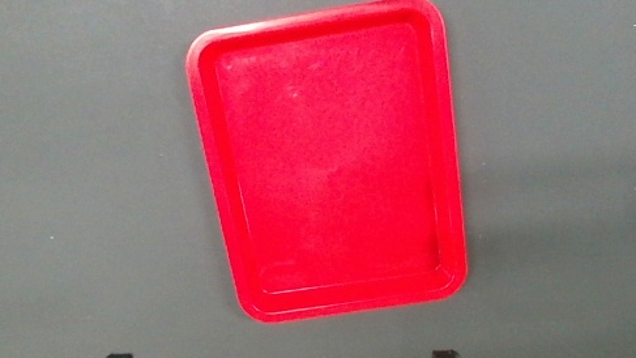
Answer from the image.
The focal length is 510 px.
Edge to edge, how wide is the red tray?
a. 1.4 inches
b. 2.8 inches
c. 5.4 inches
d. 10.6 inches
d
